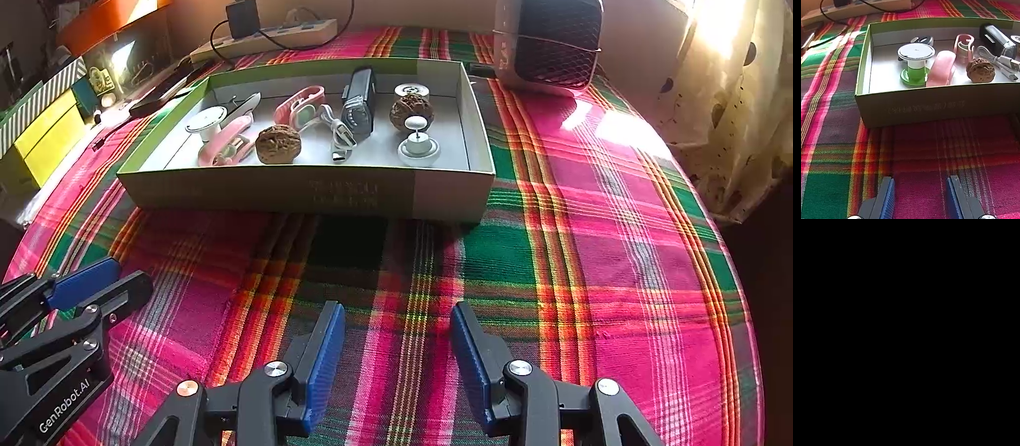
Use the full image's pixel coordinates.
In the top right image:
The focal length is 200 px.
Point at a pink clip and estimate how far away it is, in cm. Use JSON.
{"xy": [941, 68], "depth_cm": 17.0}
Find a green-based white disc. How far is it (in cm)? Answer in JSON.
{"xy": [915, 62], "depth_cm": 17.3}
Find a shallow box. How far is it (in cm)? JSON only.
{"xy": [972, 106], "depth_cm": 15.3}
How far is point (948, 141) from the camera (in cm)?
15.0
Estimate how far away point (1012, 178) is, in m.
0.128
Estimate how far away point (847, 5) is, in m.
0.357
